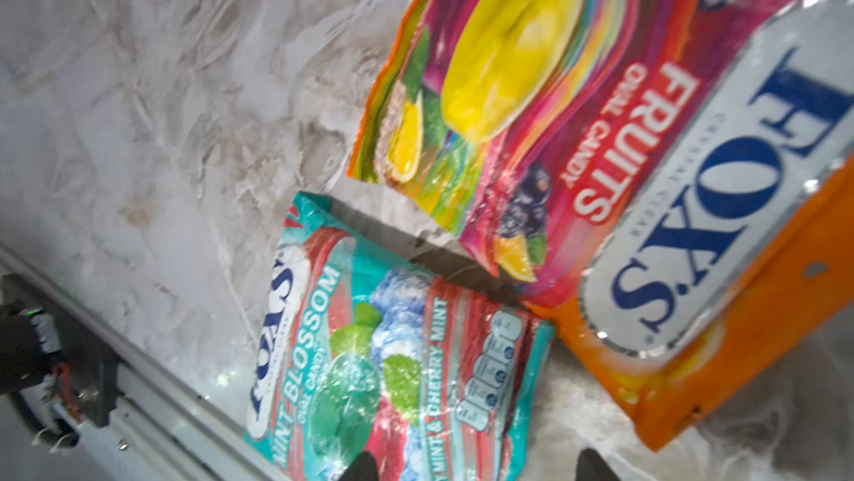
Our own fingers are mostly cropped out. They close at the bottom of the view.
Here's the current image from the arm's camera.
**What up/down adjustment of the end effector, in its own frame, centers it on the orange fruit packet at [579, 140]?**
0.075 m up

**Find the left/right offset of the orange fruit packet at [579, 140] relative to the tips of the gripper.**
0.029 m to the right

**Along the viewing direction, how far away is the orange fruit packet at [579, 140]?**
0.103 m

